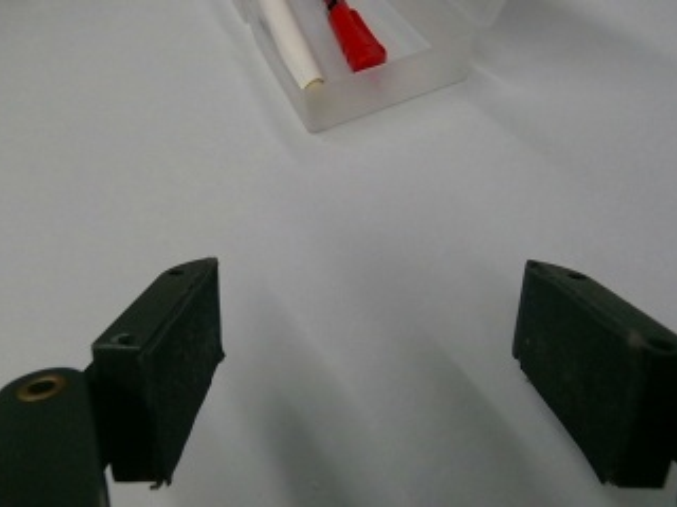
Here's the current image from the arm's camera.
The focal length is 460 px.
- As seen in the photo, which lies farther from the camera: the spot at x=202, y=195 or the spot at x=669, y=387?
- The spot at x=202, y=195.
- Find the distance between the spot at x=565, y=222 and the white stick at x=293, y=49.
- Around 12.0 cm.
- How much distance lies between the pencil case at x=383, y=89 and the spot at x=299, y=355, point to point?
- Around 10.5 cm.
- Of the pencil case at x=383, y=89 and the spot at x=221, y=427, which sits deeper in the scene?
- The pencil case at x=383, y=89.
